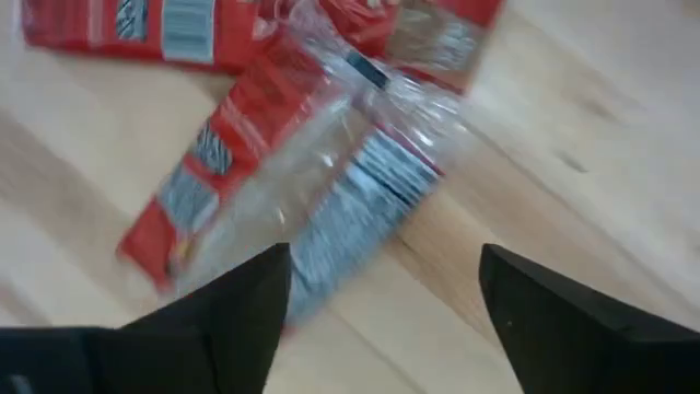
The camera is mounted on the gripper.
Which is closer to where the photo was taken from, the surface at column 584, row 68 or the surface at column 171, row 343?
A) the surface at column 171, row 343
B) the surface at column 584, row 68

A

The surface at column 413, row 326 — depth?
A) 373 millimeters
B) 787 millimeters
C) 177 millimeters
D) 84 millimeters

C

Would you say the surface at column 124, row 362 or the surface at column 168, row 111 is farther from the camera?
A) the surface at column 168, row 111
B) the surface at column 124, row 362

A

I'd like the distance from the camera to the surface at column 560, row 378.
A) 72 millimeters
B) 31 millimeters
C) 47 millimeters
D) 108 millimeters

A

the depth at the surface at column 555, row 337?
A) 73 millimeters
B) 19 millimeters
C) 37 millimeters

A

